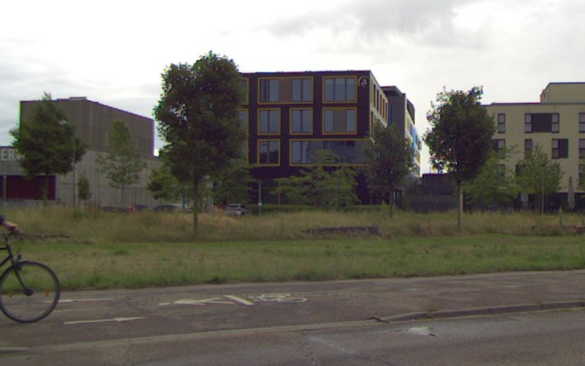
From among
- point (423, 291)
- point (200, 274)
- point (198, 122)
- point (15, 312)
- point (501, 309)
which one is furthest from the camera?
point (198, 122)

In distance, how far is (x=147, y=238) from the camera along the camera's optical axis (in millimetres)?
26977

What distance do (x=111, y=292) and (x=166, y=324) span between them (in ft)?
9.19

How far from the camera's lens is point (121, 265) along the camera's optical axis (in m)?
15.8

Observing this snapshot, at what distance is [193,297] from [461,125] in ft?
74.3

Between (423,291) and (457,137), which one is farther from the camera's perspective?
(457,137)

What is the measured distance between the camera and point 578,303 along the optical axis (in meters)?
10.9

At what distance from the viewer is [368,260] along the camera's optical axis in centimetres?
1596

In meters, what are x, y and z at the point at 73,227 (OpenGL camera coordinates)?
(-8.24, -1.66, -28.17)

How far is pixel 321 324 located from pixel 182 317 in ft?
5.80

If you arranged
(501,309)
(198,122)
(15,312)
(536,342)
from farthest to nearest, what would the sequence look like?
(198,122) → (501,309) → (15,312) → (536,342)

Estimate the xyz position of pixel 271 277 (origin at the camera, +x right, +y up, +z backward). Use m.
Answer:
(-0.37, -1.65, -13.13)

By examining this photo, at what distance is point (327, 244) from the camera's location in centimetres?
2290

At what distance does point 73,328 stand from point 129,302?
1.99m

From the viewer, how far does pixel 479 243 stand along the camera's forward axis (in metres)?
23.2

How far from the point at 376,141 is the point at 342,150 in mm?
30647

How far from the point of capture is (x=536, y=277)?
13.5m

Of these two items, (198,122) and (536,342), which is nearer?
(536,342)

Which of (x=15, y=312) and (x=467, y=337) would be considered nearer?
(x=467, y=337)

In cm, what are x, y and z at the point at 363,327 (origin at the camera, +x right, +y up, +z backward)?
(88, -172, -889)

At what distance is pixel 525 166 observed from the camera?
71.2 metres

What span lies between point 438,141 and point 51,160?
33988 mm

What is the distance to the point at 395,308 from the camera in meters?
9.92
